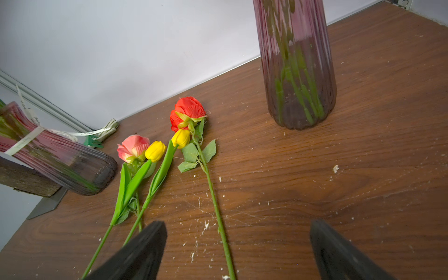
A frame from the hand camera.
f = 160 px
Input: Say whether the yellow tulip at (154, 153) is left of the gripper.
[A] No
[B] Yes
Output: B
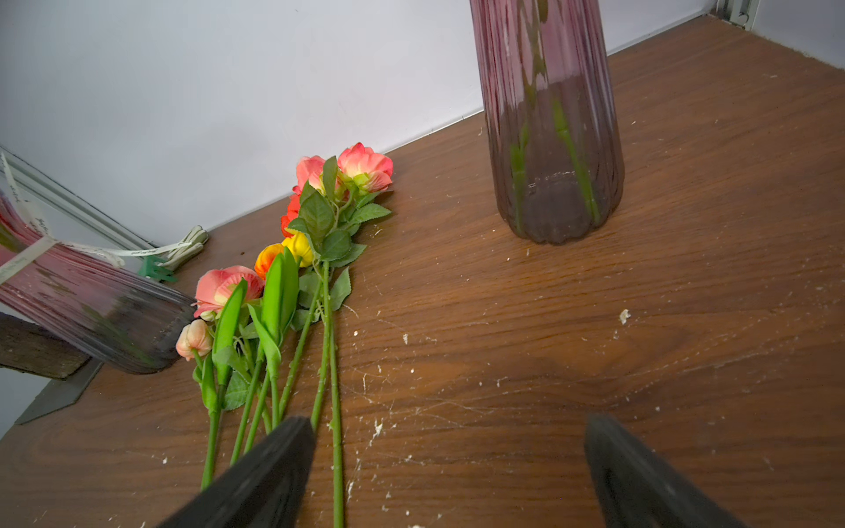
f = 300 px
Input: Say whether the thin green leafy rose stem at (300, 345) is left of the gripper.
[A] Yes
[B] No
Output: A
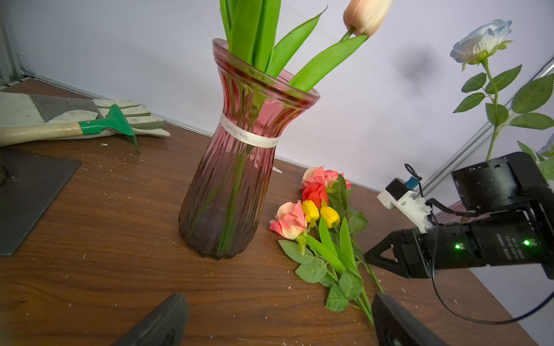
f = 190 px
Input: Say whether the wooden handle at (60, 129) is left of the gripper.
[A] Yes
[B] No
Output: A
